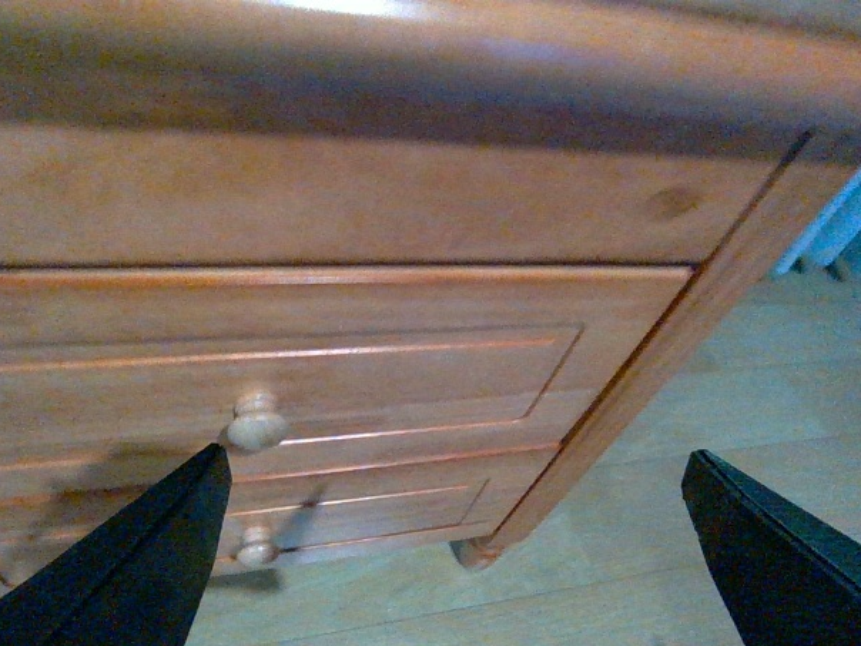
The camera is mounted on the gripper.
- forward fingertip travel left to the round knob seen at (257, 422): 95 mm
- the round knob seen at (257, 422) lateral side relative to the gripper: left
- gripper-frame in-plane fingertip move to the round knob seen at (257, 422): left 64 mm / down 62 mm
